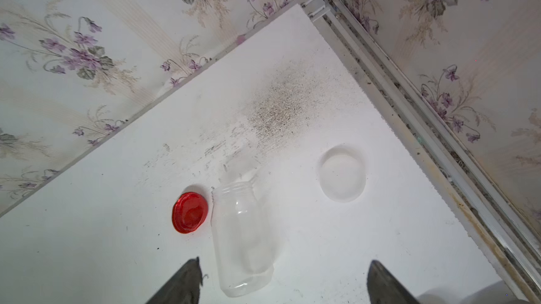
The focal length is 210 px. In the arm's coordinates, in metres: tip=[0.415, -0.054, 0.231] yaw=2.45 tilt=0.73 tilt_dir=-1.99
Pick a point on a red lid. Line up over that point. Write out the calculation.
Red lid: pixel (190, 208)
Spot straight below the gripper: (318, 227)
Error right in the image ≈ -0.223 m
Error up in the image ≈ 0.025 m
Image right, in the arm's axes = (cos(yaw), sin(yaw)) = (cos(2.45), sin(2.45)) = (-0.770, 0.638)
Image up, in the arm's axes = (-sin(yaw), cos(yaw)) = (-0.638, -0.770)
Move = error right × image right + error up × image up = -0.223 × (-0.770, 0.638) + 0.025 × (-0.638, -0.770) = (0.156, -0.162) m
Goal = tip + move = (0.415, -0.054) + (0.156, -0.162) = (0.571, -0.216) m
Length of the move = √(0.156² + (-0.162)²) = 0.225 m
Lined up before moving (within 0.02 m)? 0.225 ≥ 0.02, so no
